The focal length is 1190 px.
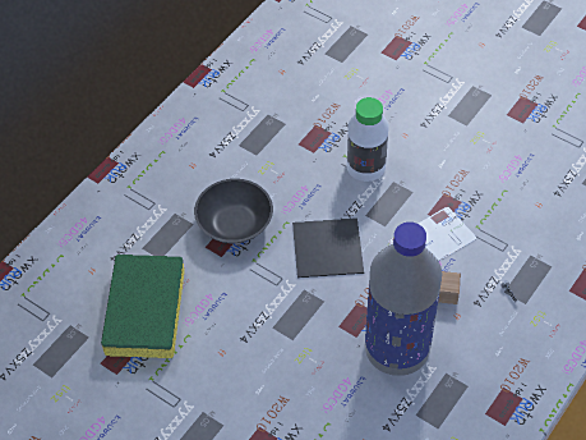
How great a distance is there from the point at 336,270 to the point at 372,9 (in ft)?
1.344

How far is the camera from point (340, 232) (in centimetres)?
134.7

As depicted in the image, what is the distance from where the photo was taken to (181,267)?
1297 mm

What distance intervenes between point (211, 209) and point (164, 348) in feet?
0.638

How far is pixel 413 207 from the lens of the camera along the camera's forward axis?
53.87 inches

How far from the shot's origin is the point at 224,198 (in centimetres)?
136.8

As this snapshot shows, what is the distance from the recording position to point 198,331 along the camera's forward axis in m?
1.276

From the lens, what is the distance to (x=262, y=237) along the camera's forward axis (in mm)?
1347

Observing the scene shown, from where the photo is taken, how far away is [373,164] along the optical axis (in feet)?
4.485

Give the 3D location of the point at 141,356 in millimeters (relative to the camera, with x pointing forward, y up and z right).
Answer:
(1255, -143, -160)

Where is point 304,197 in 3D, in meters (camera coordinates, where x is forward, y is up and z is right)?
(1.379, 0.026, 0.013)

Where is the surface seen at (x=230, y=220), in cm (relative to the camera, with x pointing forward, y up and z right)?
(135.6, -0.1, -7.1)

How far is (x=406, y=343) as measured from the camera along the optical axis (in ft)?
3.894

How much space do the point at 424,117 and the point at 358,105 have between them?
0.499ft

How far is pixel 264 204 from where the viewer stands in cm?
135.3
